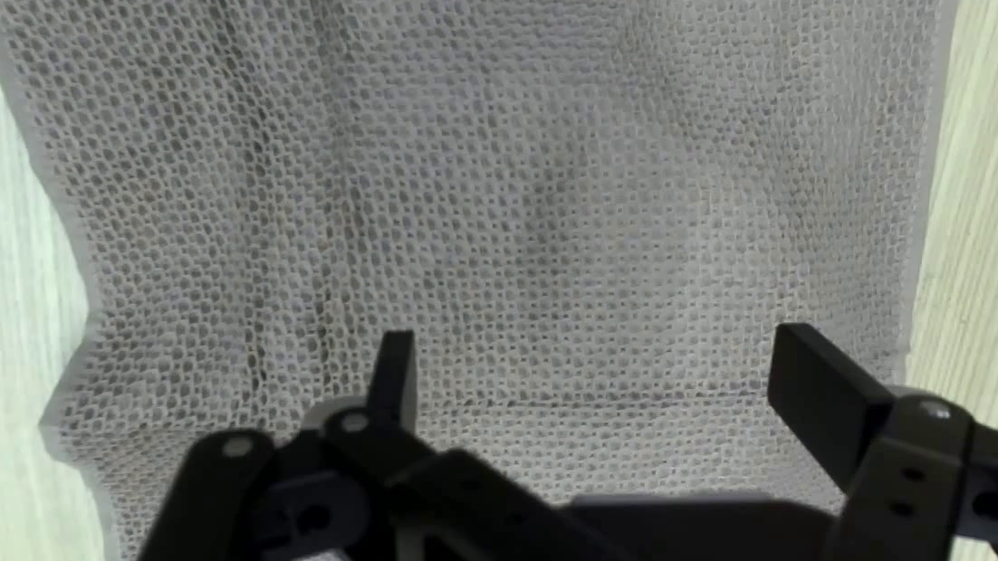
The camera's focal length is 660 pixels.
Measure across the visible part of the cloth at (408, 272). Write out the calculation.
Real span ≈ 32.4 cm
Edges: (83, 272), (916, 272)
Span in the image = 916 − 83 = 833 px
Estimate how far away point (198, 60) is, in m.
0.22
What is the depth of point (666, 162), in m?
0.23
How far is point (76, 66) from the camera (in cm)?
21.3
